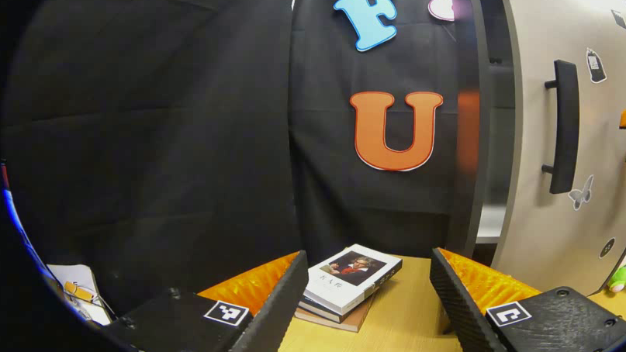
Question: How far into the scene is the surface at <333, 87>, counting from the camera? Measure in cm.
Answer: 82.0 cm.

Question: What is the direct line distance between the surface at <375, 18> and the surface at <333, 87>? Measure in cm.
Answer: 35.3 cm.

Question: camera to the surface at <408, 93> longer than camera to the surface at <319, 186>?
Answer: Nope.

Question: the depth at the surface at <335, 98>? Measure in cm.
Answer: 82.1 cm.

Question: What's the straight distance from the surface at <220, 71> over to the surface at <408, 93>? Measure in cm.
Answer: 61.1 cm.

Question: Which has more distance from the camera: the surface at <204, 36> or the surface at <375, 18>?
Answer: The surface at <375, 18>.

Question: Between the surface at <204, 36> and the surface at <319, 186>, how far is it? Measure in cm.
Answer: 71.4 cm.

